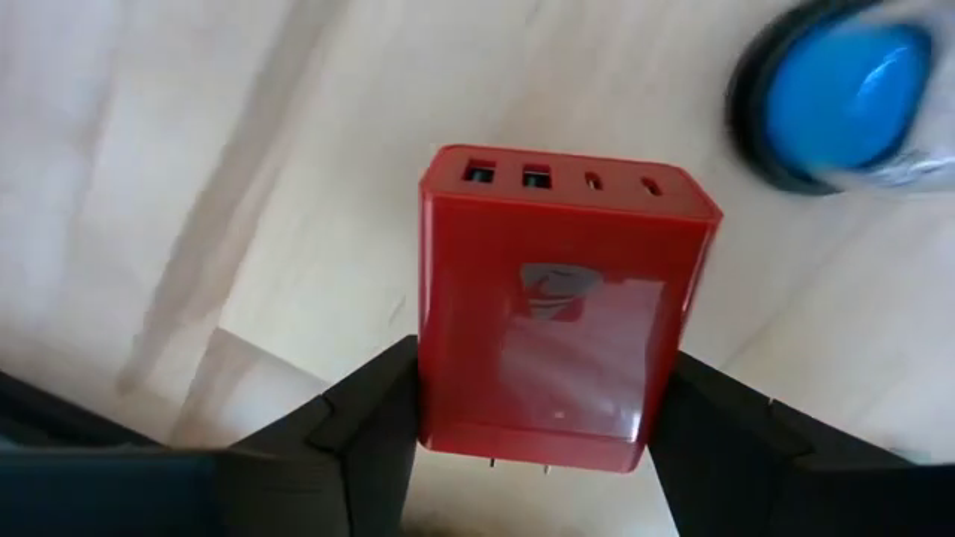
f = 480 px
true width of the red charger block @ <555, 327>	0.042 meters
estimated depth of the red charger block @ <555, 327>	0.079 meters
